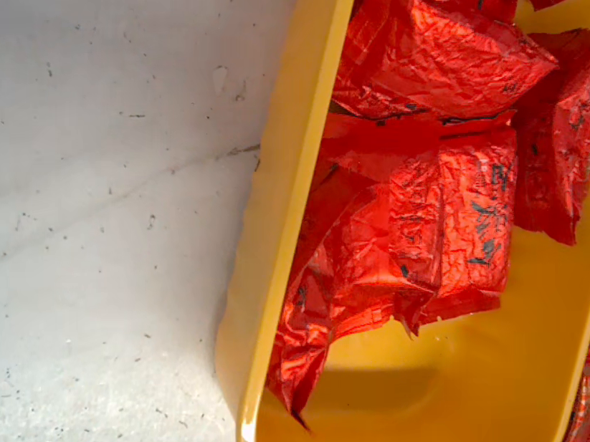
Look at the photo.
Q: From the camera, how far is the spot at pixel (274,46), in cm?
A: 20.7 centimetres
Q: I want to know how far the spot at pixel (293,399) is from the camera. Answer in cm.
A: 17.2 centimetres
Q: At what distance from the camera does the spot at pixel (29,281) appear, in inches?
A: 7.0 inches
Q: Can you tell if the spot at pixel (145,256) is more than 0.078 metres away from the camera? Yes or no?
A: Yes
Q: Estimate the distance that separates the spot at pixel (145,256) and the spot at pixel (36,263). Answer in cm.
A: 4.0 centimetres
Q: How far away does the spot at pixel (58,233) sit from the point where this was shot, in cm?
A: 17.9 centimetres
